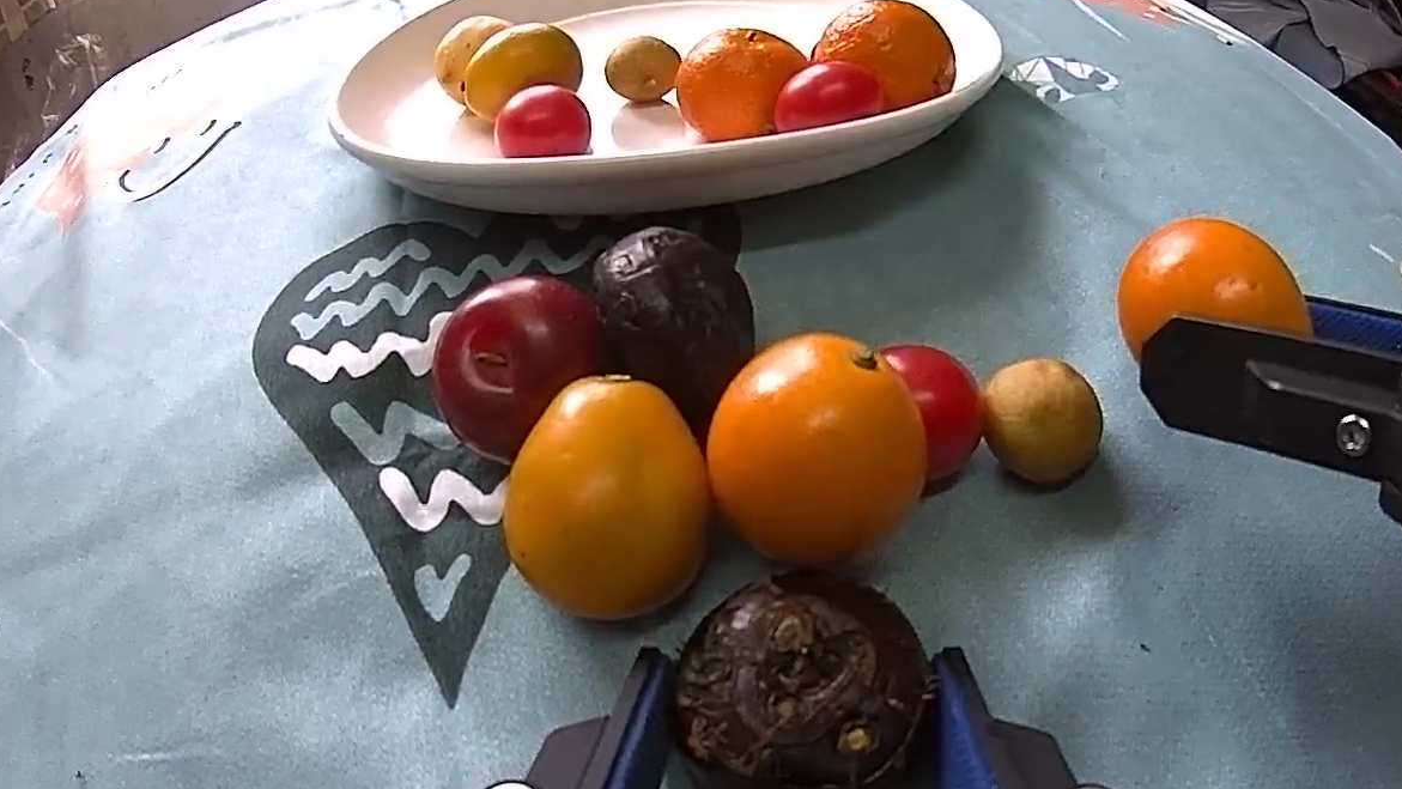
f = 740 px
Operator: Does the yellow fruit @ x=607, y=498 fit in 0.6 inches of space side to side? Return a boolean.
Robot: false
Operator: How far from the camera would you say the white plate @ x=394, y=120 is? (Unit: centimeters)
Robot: about 21.8 centimeters
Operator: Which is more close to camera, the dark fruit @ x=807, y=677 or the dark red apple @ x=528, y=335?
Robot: the dark fruit
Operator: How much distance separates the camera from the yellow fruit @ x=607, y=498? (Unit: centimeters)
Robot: about 11.2 centimeters
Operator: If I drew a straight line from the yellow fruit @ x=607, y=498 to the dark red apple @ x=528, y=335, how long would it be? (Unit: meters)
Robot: about 0.041 meters
